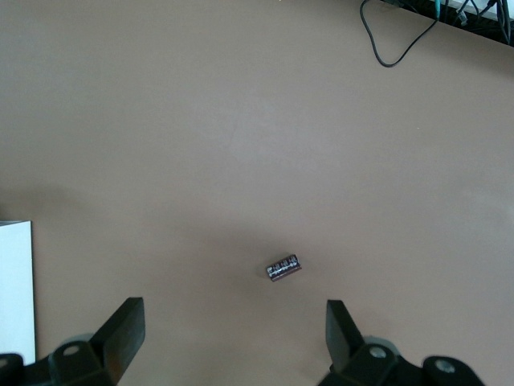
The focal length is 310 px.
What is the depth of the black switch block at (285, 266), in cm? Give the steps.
Physical size ≈ 6.3 cm
Endpoints: (268, 275), (298, 260)
Size in the image = √((298 − 268)² + (275 − 260)²) = 34 px
Distance = focal length × physical size / size in the image = 310 × 6.3 / 34 = 57.4 cm
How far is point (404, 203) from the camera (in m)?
0.598
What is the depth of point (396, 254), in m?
0.604
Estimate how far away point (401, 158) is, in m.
0.592
